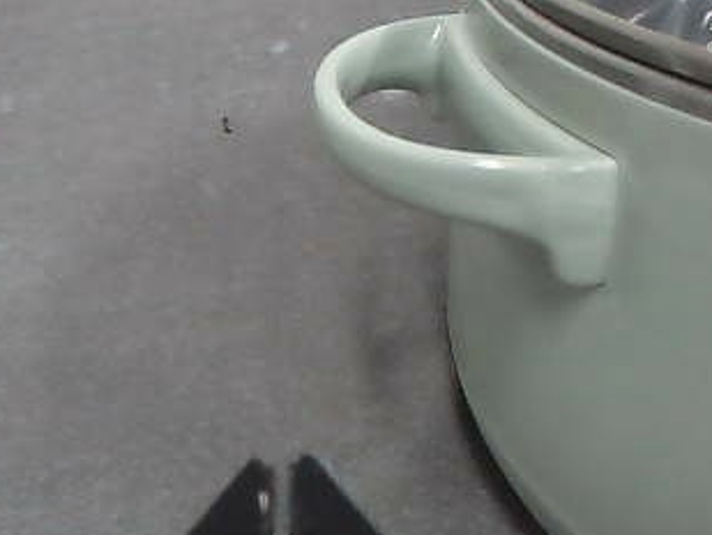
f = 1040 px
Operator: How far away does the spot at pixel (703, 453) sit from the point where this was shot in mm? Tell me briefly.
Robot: The distance between the lens and the spot at pixel (703, 453) is 187mm.
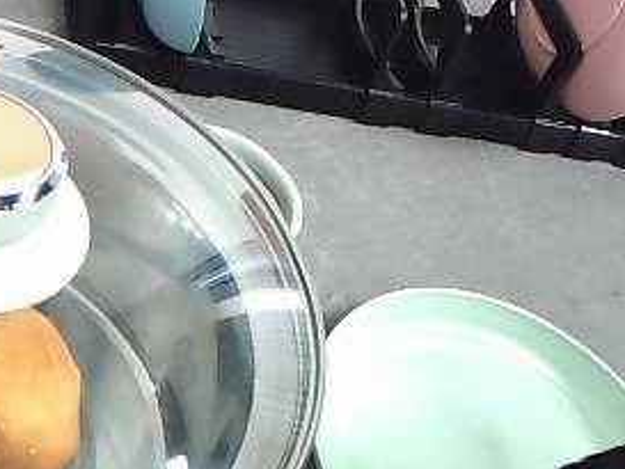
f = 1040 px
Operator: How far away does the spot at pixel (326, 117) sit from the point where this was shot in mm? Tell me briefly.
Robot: The distance between the lens and the spot at pixel (326, 117) is 679mm.
